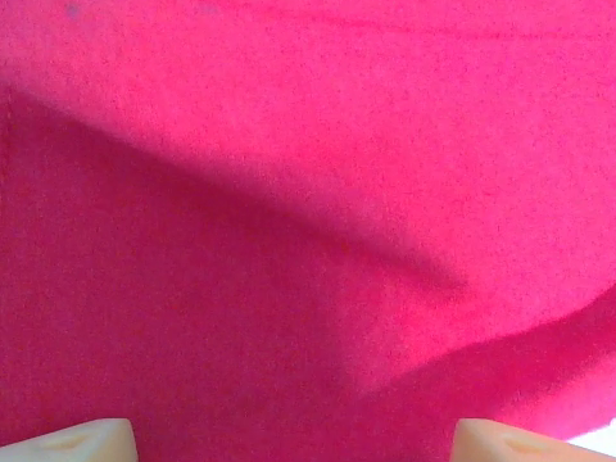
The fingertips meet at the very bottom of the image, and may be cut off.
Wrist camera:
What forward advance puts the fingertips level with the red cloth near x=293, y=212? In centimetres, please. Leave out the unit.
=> 3.0
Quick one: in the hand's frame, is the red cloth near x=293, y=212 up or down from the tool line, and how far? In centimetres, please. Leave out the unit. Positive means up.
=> 3.5
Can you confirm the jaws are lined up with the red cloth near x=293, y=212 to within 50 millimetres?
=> Yes
